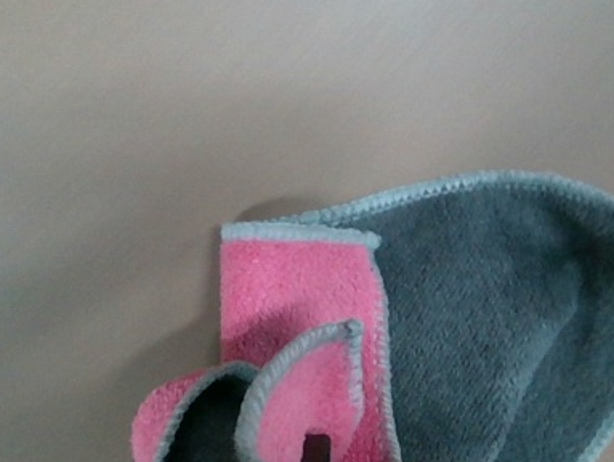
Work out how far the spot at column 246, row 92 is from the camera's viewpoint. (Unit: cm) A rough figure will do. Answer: 18 centimeters
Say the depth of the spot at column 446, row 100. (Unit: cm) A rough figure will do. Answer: 19 centimeters
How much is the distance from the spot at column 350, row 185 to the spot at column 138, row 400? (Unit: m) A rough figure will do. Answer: 0.10 meters
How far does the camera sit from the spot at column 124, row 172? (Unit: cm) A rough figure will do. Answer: 19 centimeters
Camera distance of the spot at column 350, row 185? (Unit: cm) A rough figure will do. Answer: 19 centimeters
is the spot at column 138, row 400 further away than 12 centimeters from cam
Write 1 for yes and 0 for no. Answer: 1
